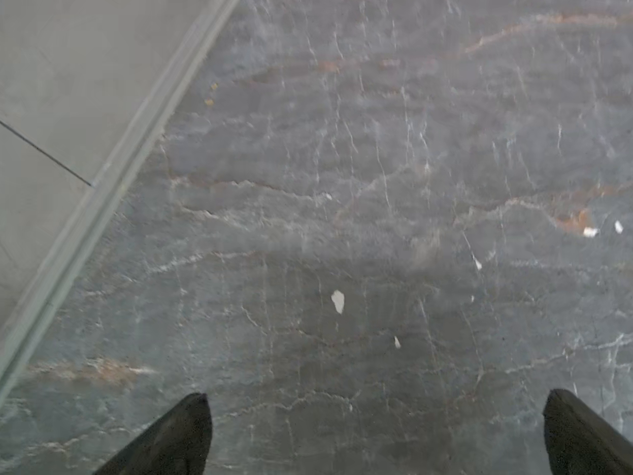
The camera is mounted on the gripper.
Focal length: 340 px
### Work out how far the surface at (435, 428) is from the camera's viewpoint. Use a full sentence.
Seen from the camera, the surface at (435, 428) lies at a depth of 5.4 inches.

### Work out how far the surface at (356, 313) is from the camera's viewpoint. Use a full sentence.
Seen from the camera, the surface at (356, 313) lies at a depth of 6.5 inches.

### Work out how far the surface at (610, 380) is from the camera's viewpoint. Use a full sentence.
Seen from the camera, the surface at (610, 380) lies at a depth of 4.9 inches.

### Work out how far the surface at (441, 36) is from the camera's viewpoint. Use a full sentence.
Seen from the camera, the surface at (441, 36) lies at a depth of 8.9 inches.

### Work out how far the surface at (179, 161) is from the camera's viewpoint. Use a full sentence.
Seen from the camera, the surface at (179, 161) lies at a depth of 9.2 inches.

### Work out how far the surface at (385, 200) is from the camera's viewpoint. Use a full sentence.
Seen from the camera, the surface at (385, 200) lies at a depth of 7.3 inches.

